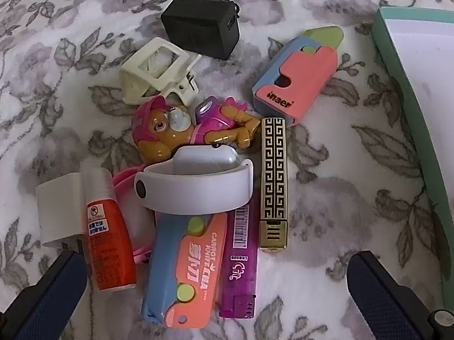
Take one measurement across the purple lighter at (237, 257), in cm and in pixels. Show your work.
Real span ~ 1.9 cm
Endpoints: (224, 257), (257, 258)
Apparent span = sqrt((257 - 224)**2 + (258 - 257)**2) = 33 px
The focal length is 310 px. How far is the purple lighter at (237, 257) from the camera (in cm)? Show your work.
Depth = focal length * real span / apparent span = 310 * 1.9 / 33 = 17.8 cm
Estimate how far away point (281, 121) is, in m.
0.184
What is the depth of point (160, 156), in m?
0.181
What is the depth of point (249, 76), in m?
0.221
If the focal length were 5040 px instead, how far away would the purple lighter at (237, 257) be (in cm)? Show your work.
Depth = focal length * real span / apparent span = 5040 * 1.9 / 33 = 290.2 cm
